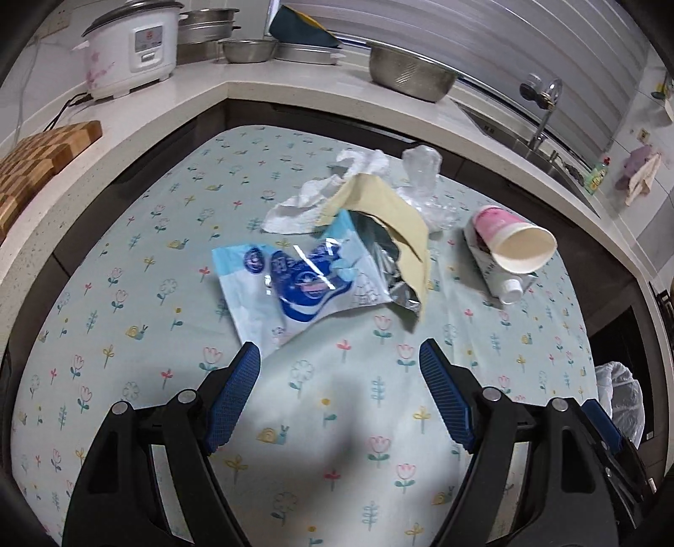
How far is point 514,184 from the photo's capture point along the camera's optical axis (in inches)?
18.00

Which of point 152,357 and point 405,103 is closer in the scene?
point 152,357

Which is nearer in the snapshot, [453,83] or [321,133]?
[321,133]

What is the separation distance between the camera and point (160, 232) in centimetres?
22.7

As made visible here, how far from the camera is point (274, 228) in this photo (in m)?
0.25

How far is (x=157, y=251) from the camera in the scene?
0.696ft

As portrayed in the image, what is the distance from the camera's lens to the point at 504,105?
75.0cm

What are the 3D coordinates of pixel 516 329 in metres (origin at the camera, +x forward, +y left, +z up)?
(0.238, -0.201, -0.063)

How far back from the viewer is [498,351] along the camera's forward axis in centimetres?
21.7

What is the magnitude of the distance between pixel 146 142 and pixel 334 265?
1.038 ft

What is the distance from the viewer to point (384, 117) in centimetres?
41.3

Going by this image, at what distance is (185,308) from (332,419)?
0.14 metres

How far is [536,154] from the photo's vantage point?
0.74 metres

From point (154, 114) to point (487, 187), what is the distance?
2.110ft

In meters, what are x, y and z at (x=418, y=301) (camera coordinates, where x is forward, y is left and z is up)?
(0.205, -0.066, -0.023)

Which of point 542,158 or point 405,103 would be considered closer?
point 405,103

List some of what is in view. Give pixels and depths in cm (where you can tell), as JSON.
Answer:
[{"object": "flowered tablecloth", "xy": [127, 295], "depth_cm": 17.7}, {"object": "beige torn packet", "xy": [392, 219], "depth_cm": 21.5}, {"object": "paper cup", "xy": [518, 244], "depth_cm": 21.4}, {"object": "white cap", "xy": [512, 290], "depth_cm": 22.5}, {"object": "rice cooker", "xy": [131, 46]}, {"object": "cutting board", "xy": [38, 168]}]

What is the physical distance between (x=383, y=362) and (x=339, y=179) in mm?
191
